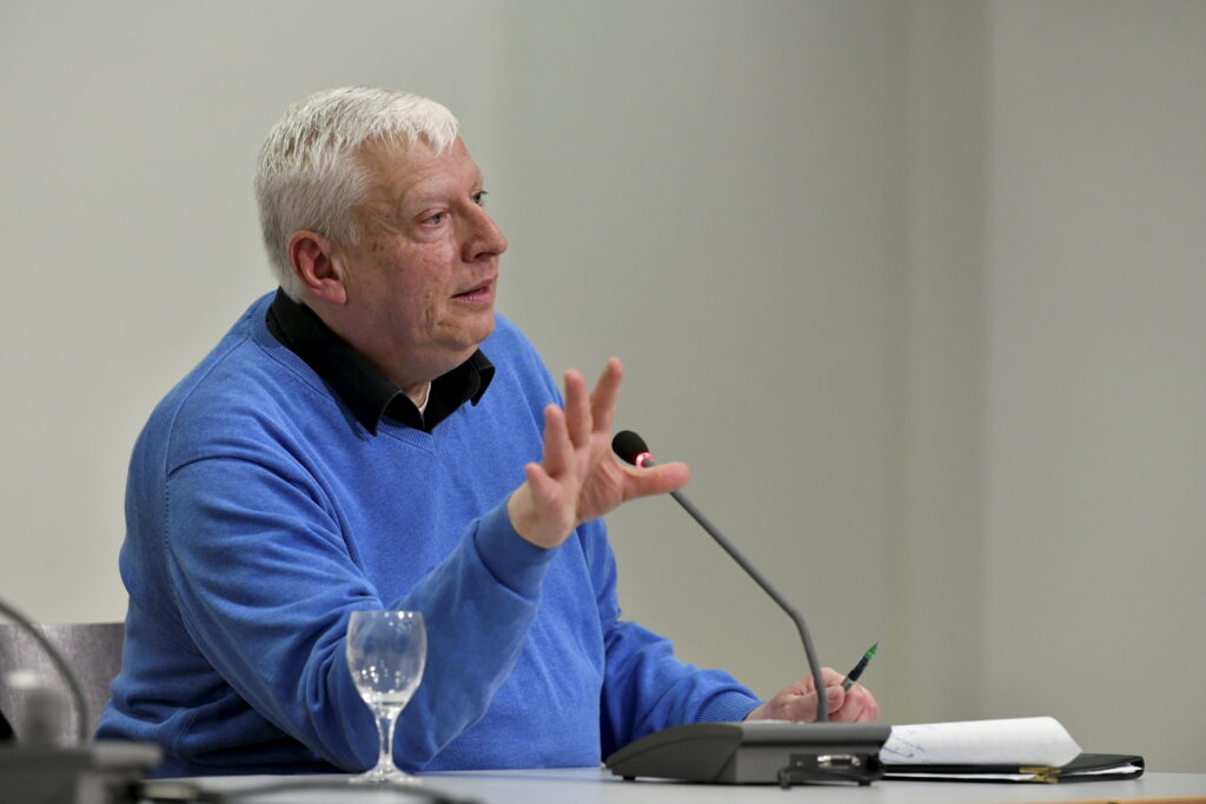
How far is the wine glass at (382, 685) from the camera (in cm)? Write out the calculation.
Edge pixels: (386, 610), (386, 781)
Actual size across the view ≈ 12.9 cm
Apparent size = 781 − 610 = 171 px
Focal length ≈ 6980 px
Depth = focal length × actual size / apparent size = 6980 × 12.9 / 171 = 526.6 cm
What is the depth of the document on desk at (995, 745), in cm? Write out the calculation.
Edge pixels: (878, 755), (1143, 757)
Actual size across the view ≈ 20.7 cm
Apparent size = √((1143 − 878)² + (757 − 755)²) = 265 px
Depth = focal length × actual size / apparent size = 6980 × 20.7 / 265 = 545.2 cm
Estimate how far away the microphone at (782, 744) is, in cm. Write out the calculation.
Edge pixels: (632, 430), (632, 781)
Actual size across the view ≈ 26.9 cm
Apparent size = 781 − 430 = 351 px
Depth = focal length × actual size / apparent size = 6980 × 26.9 / 351 = 534.9 cm
